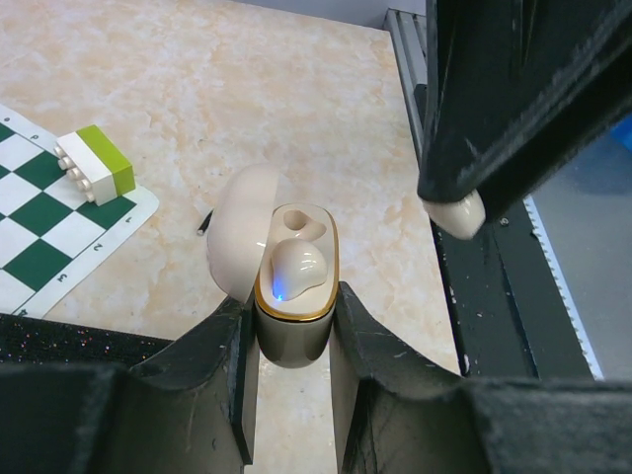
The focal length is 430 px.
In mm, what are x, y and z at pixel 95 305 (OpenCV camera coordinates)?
(-172, 53, 322)

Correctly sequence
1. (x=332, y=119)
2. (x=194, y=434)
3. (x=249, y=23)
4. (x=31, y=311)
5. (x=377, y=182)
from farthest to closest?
1. (x=249, y=23)
2. (x=332, y=119)
3. (x=377, y=182)
4. (x=31, y=311)
5. (x=194, y=434)

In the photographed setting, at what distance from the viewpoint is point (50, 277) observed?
1.065 ft

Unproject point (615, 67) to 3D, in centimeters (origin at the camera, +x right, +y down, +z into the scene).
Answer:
(7.5, -4.3, 11.0)

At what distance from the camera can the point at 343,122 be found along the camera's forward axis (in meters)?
0.521

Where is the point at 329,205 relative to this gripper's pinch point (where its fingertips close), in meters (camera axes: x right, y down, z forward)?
(0.021, -0.051, 0.288)

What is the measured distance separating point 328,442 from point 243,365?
243mm

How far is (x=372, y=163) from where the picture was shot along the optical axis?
48.9 cm

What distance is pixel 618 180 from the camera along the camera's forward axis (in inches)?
22.35

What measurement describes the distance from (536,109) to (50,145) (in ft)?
1.422

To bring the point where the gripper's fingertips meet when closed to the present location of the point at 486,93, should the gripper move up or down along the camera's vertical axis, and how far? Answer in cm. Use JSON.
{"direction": "up", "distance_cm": 5.6}

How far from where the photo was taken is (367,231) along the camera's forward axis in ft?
1.405

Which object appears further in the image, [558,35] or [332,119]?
[332,119]

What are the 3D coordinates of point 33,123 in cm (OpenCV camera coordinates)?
(-28.5, -11.4, 41.1)

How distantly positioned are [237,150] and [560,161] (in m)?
0.375

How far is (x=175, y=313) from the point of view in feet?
1.094

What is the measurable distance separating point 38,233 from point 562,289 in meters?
0.489

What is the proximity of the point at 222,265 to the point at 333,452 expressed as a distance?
0.802 feet

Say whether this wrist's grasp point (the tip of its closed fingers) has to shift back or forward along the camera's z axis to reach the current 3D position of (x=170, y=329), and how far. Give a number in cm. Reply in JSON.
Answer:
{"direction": "forward", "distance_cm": 17.6}

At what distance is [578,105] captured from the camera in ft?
0.378

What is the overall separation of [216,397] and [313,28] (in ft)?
2.187

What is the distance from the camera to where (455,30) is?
0.393ft

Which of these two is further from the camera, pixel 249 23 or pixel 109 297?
pixel 249 23

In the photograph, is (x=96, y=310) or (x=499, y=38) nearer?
(x=499, y=38)

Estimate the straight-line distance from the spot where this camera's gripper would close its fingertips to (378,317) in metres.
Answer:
0.238

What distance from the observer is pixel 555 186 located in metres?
0.532

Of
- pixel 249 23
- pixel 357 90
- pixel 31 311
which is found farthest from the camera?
pixel 249 23
